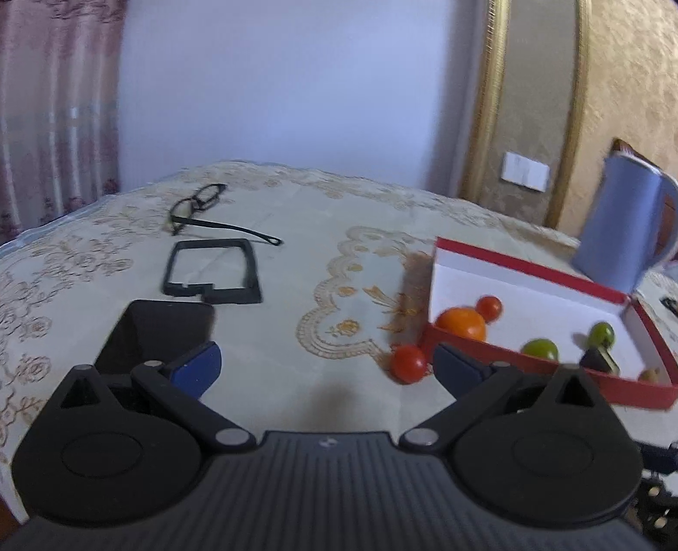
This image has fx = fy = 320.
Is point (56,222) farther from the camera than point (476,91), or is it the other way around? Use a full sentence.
Of point (56,222) and point (476,91), the one with the larger depth is point (476,91).
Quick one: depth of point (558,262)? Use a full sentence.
The depth at point (558,262) is 484 mm.
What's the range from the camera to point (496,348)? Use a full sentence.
Along the camera's viewing axis, point (496,348) is 212 mm out.
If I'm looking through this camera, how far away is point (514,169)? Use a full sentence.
The photo places point (514,169) at a depth of 879 mm.
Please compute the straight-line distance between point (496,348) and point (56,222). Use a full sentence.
Measured in 3D, the distance from point (496,348) to point (56,222) is 586 mm.
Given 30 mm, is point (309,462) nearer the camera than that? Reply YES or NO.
NO
